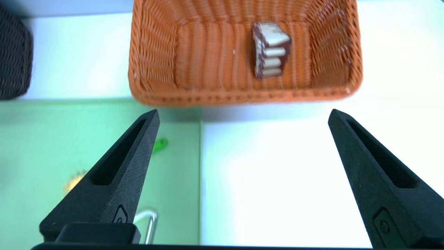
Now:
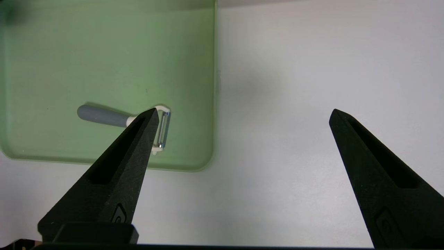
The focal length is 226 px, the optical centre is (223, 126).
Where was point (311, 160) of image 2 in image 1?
out of view
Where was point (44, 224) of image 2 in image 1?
on the gripper
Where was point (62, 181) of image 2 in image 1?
out of view
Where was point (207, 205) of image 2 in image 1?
out of view
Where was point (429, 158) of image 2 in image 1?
out of view
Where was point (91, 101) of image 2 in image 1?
hidden
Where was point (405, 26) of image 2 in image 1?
hidden
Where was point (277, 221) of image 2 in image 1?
out of view
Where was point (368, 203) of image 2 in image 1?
on the gripper
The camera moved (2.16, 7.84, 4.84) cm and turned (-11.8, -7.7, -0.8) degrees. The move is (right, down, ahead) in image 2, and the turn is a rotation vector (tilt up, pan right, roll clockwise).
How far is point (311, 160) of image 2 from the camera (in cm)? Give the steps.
In image 1: out of view, so can't triangulate
Depth ≈ 28.9 cm
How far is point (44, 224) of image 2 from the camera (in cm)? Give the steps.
In image 1: it moves with the camera, so can't triangulate
Depth ≈ 6.0 cm
